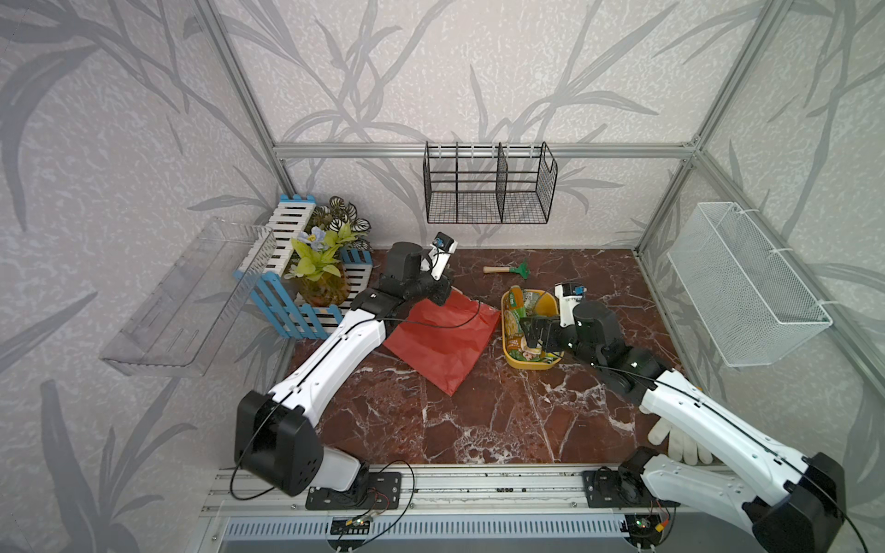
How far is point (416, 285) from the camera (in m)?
0.665
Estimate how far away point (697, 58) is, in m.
0.811
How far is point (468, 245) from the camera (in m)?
1.260
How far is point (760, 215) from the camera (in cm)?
77.4
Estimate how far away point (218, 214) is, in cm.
78.0
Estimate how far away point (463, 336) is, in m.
0.892
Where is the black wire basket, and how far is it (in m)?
(464, 183), 1.062 m
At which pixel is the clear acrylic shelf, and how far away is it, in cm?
(175, 332), 65.2 cm
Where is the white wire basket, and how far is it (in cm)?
(762, 314), 63.0 cm
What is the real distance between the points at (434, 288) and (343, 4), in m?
0.642
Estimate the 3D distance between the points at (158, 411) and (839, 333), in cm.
125.0
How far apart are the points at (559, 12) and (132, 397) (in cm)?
111.8
